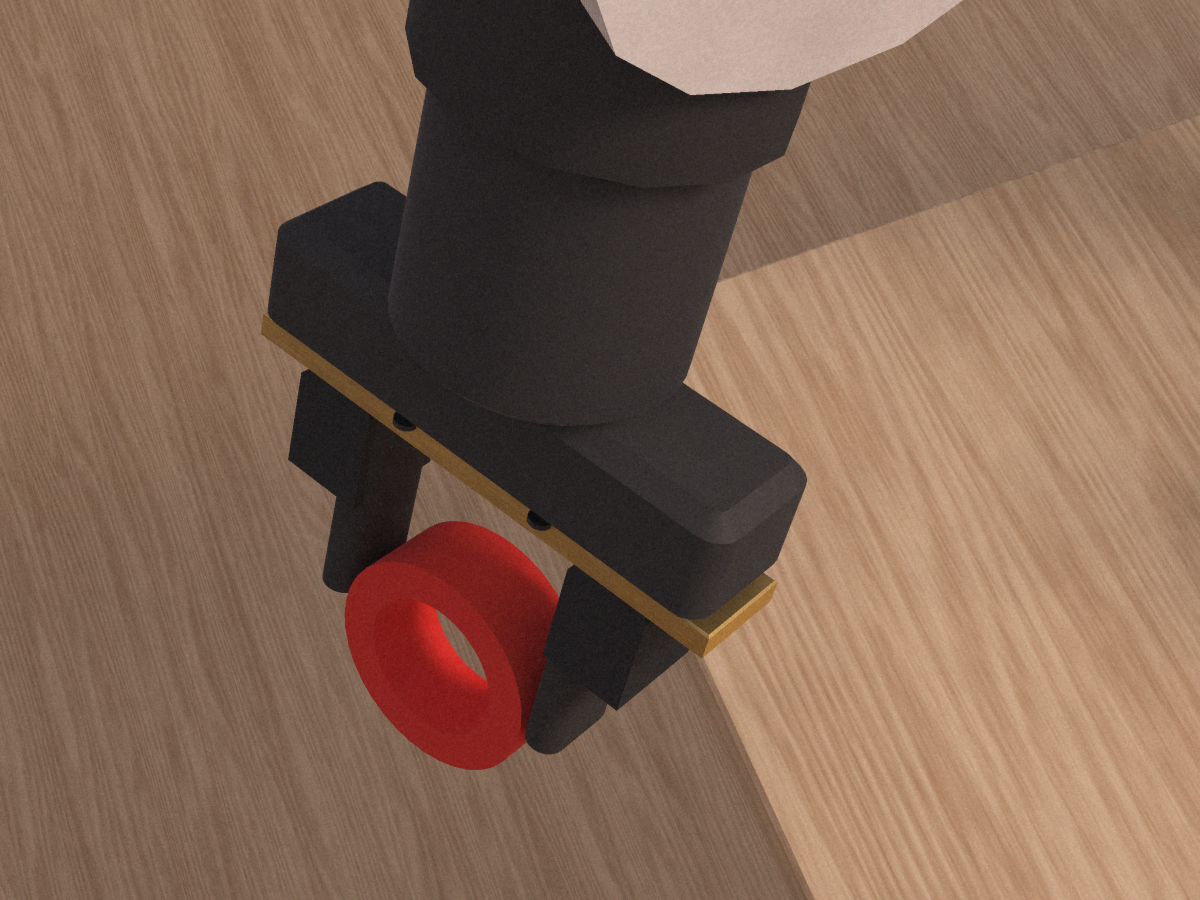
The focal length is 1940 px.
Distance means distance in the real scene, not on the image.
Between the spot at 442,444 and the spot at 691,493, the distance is 0.05 m.
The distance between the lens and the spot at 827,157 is 1.79 m.
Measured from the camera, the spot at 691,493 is 0.33 m away.
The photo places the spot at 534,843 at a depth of 1.49 m.
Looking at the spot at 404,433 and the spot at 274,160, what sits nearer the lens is the spot at 404,433.
